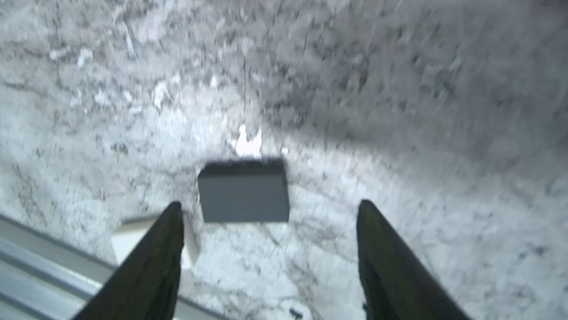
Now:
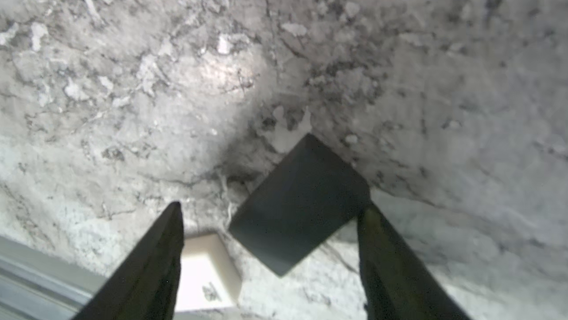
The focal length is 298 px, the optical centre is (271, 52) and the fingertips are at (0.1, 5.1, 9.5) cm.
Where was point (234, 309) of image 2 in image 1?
[189, 277]
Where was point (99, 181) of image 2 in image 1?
[102, 168]
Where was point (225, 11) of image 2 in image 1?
[218, 61]
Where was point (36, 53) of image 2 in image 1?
[78, 68]
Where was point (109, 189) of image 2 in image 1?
[109, 175]
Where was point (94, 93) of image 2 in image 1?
[116, 102]
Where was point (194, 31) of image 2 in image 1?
[196, 70]
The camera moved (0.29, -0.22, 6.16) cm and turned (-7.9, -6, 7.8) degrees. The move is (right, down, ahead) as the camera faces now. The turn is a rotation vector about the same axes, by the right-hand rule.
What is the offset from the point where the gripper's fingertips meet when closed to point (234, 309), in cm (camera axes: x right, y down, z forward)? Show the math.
Same point in image 1: (189, 277)
Lens distortion: small
Without the rotation = (189, 277) rotated by (7.9, 6, -7.8) degrees = (252, 221)
Parallax in y = 221 - 309 = -88 px
Pixels from centre = 221 - 52 = 169 px
Depth = (focal length × move down - pixels from centre × move ahead) / parallax = (298 × (-0.22) - 169 × 6.16) / (-88) = (-65.56 - 1041.04) / (-88) = -1106.6 / (-88) = 12.6 cm
Right of the camera ≈ -1.6 cm
Down from the camera ≈ 10.1 cm
Offset = (right, down, depth) - fingertips = (-1.6, 10.1, 12.6) - (0.1, 5.1, 9.5) = (-1.7, 5.0, 3.1) cm
Would closing now pinch that exact spot? no
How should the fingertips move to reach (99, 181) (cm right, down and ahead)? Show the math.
Same point in image 1: (102, 168)
Lens distortion: small
Without the rotation = (102, 168) rotated by (7.9, 6, -7.8) degrees = (160, 136)
Parallax in x = 160 - 99 = 61 px
Pixels from centre = 160 - 271 = -111 px
Depth = (focal length × move right - pixels from centre × move ahead) / parallax = (298 × 0.29 - (-111) × 6.16) / 61 = (86.42 - (-683.76)) / 61 = 770.18 / 61 = 12.6 cm
Right of the camera ≈ -7.3 cm
Down from the camera ≈ 5.1 cm
Offset = (right, down, depth) - fingertips = (-7.3, 5.1, 12.6) - (0.1, 5.1, 9.5) = (-7.4, 0.0, 3.1) cm
Would closing now pinch that exact spot? no
